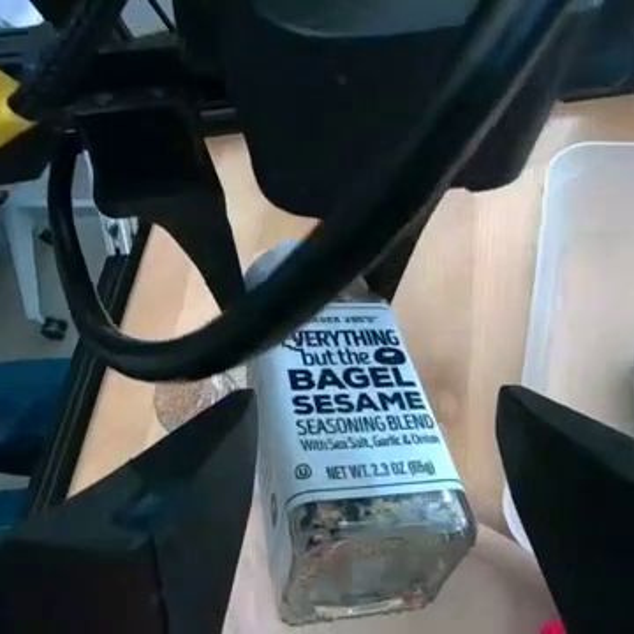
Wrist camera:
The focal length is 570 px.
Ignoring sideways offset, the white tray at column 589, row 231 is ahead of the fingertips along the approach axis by 8.5 inches.
